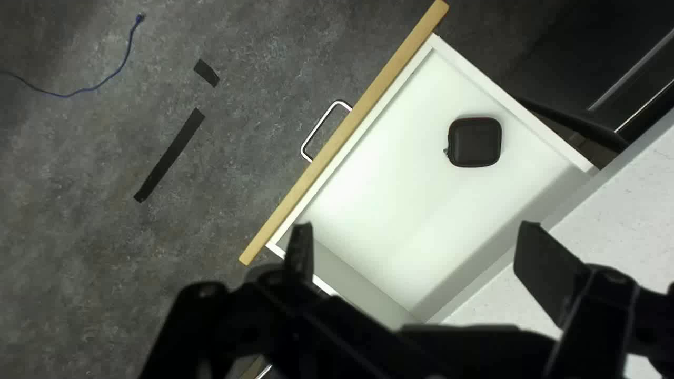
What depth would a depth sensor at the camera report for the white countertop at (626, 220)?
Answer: 451 millimetres.
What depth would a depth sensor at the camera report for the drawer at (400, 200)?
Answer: 633 millimetres.
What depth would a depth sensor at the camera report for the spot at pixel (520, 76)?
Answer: 1013 millimetres.
